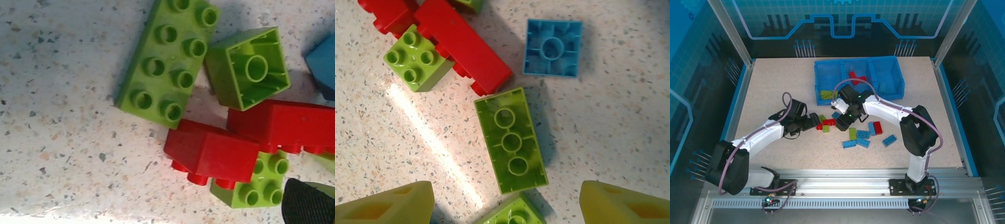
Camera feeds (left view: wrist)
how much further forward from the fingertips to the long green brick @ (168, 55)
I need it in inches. 2.6in.
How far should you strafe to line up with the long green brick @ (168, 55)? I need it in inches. Right by 0.5in.
